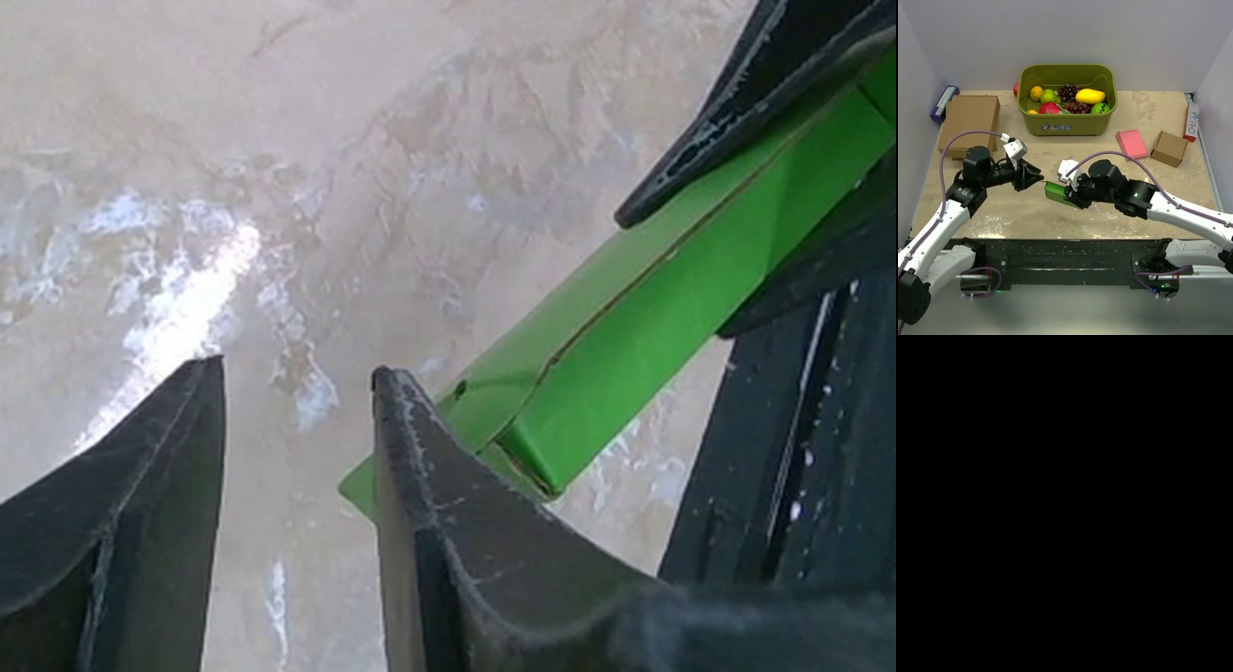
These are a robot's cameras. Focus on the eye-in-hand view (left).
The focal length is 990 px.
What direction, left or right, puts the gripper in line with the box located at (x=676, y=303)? I'm going with right.
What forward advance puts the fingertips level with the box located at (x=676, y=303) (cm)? About 2.7 centimeters, forward only.
